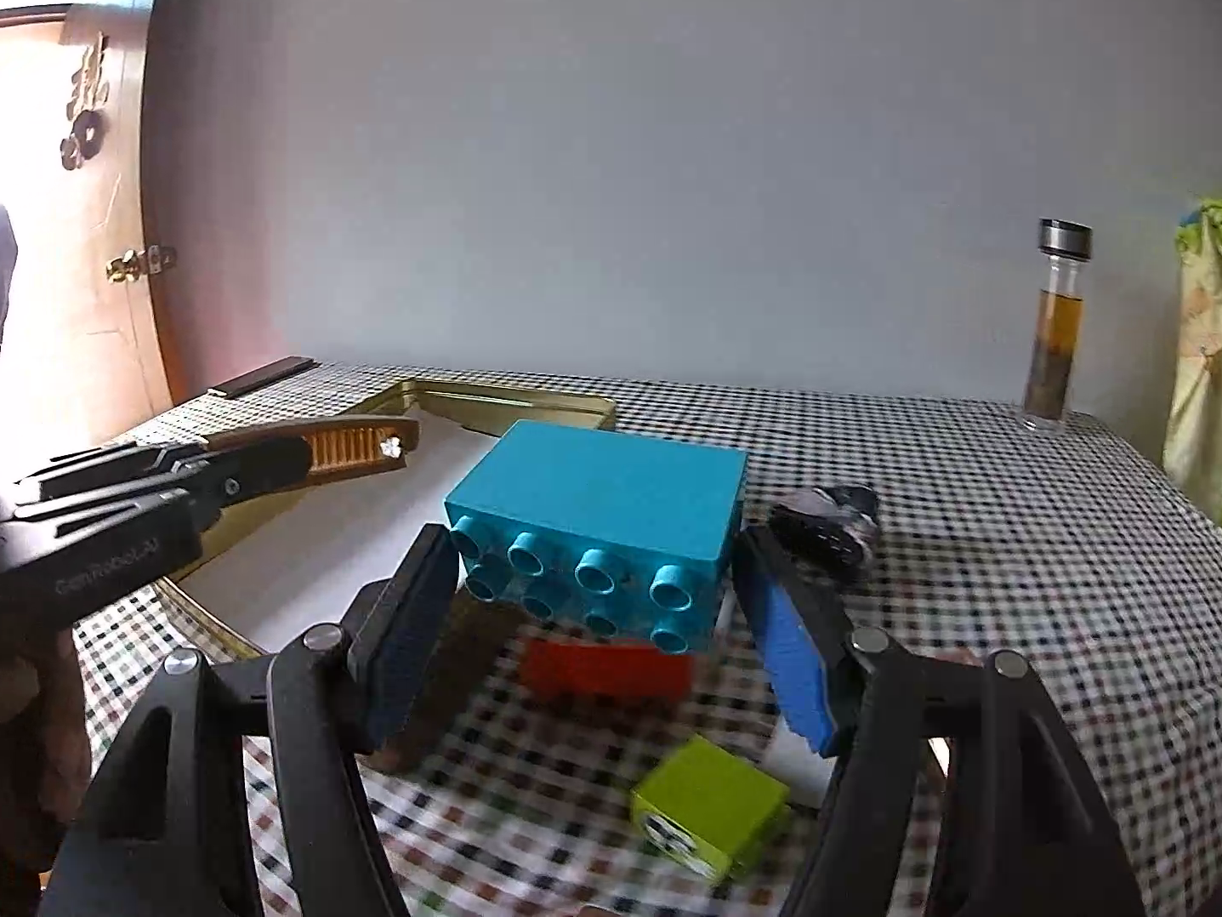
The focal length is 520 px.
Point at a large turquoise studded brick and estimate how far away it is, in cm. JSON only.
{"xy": [613, 501], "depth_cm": 10.7}
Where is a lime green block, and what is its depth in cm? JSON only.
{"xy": [711, 807], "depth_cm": 11.3}
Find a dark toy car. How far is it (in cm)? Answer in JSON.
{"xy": [830, 526], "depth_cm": 25.0}
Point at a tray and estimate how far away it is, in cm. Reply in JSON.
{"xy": [537, 403], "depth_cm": 40.8}
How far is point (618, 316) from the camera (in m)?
0.57
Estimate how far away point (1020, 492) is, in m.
0.30
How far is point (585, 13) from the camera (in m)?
0.47
